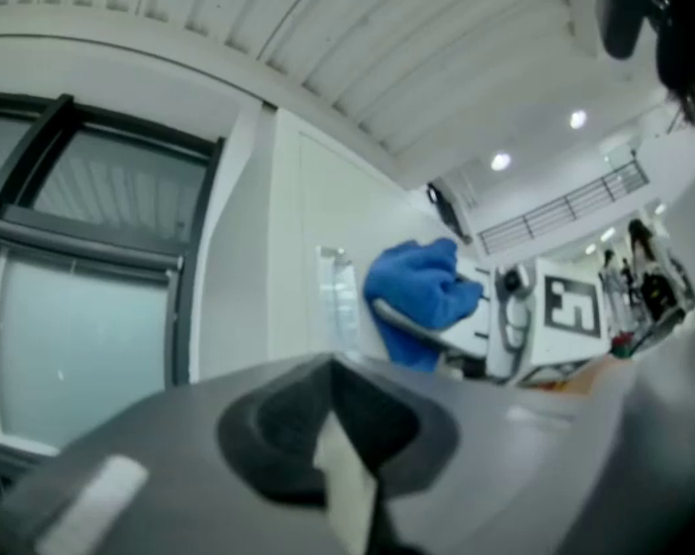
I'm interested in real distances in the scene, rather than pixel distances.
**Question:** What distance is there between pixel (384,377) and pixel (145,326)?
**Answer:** The Euclidean distance from pixel (384,377) to pixel (145,326) measures 85.1 centimeters.

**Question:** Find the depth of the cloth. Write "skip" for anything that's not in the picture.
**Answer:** The distance between the lens and the cloth is 14.2 centimeters.

